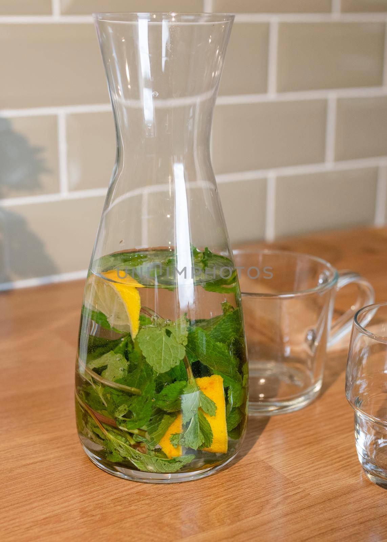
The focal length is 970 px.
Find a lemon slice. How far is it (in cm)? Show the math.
Location: (115, 300)
Edge pixels: (94, 275), (138, 328)
Apparent size = √((138 - 94)² + (328 - 275)²) = 69 px
True size ≈ 3.7 cm
Depth = focal length · true size / apparent size = 970 · 3.7 / 69 = 52.0 cm
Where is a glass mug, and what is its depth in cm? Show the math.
Location: (291, 324)
Edge pixels: (278, 413), (299, 254)
Apparent size = √((299 - 278)² + (413 - 254)²) = 160 px
True size ≈ 10.7 cm
Depth = focal length · true size / apparent size = 970 · 10.7 / 160 = 64.9 cm
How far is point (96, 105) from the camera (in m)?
0.876
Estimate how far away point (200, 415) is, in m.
0.517
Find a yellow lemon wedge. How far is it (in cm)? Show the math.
Location: (219, 416)
Edge pixels: (211, 376), (221, 452)
Apparent size = √((221 - 211)² + (452 - 376)²) = 77 px
True size ≈ 4.2 cm
Depth = focal length · true size / apparent size = 970 · 4.2 / 77 = 52.9 cm
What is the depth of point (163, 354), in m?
0.503
